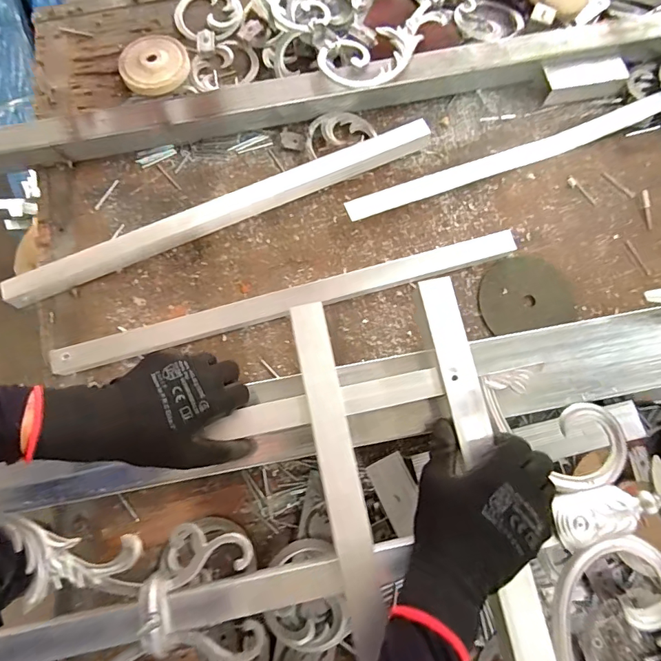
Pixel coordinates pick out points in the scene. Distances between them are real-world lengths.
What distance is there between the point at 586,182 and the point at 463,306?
0.790 ft

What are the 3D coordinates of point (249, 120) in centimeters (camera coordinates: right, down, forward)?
(-10.7, -27.9, 58.4)

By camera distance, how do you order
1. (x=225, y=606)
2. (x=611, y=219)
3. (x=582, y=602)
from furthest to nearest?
(x=611, y=219) > (x=582, y=602) > (x=225, y=606)

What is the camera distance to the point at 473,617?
31.7cm

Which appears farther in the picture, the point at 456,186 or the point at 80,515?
the point at 456,186

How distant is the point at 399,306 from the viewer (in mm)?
534

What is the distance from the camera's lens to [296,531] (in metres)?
0.474

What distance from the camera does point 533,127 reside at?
0.600 meters

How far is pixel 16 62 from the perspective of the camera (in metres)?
1.251

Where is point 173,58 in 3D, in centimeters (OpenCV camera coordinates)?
(-22.1, -38.2, 61.9)

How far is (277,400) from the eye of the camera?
0.394 meters

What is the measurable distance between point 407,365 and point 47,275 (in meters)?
0.418

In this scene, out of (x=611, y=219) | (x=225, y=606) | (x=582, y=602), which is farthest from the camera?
(x=611, y=219)

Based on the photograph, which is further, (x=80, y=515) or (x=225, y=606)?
(x=80, y=515)

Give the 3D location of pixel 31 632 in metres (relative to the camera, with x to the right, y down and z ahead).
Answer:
(-0.239, 0.242, 0.352)

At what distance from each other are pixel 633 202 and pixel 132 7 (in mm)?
765

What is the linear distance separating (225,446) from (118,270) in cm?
28.9

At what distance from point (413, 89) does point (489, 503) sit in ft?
1.722

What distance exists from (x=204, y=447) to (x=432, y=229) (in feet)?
1.244

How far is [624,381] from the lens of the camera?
42.5cm

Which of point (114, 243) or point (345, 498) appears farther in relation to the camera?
point (114, 243)

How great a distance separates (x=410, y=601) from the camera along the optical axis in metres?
0.309

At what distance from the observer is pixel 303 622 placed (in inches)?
17.47
